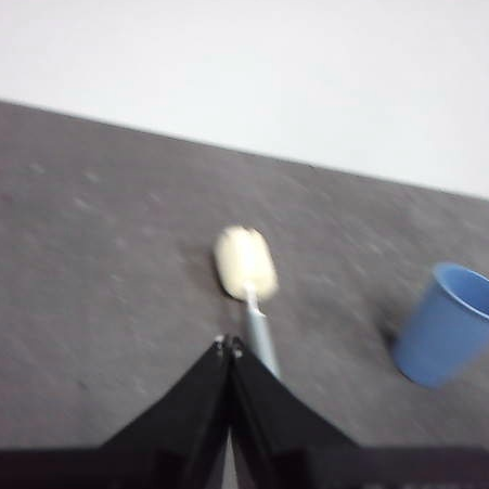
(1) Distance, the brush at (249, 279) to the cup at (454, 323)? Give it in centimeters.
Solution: 18.9
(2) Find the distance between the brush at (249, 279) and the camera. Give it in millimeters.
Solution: 483
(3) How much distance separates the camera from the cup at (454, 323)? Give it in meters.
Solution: 0.442
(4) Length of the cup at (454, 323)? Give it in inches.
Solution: 4.8
